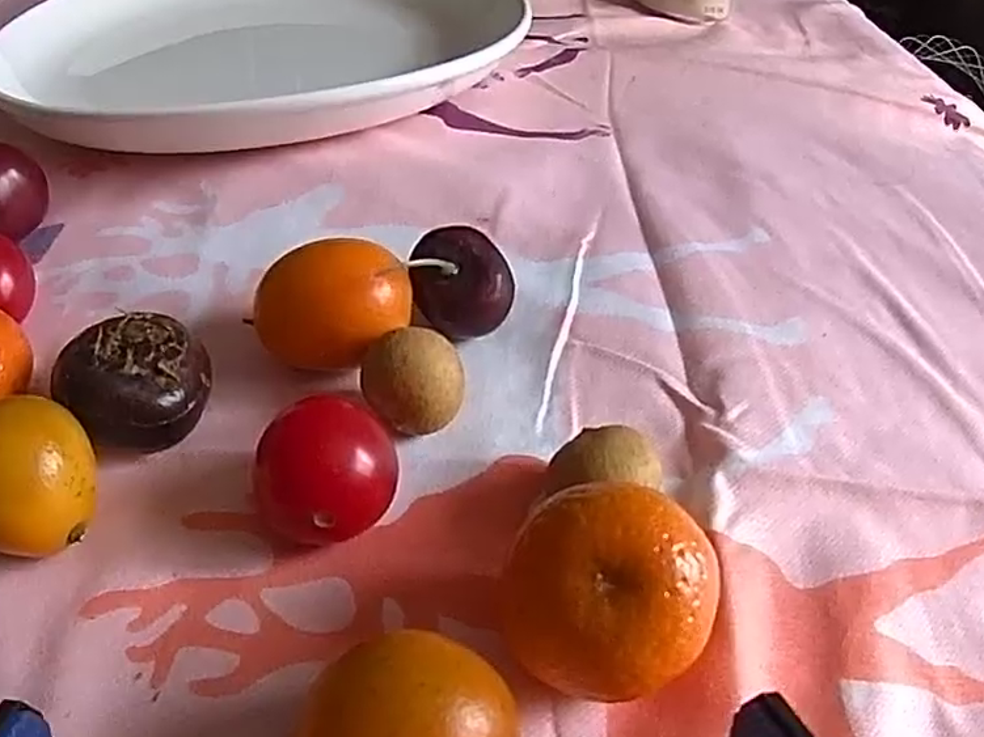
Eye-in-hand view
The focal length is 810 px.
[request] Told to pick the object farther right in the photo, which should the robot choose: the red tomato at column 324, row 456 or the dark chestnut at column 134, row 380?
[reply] The red tomato.
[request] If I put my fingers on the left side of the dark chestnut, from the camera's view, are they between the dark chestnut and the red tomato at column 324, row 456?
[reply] No.
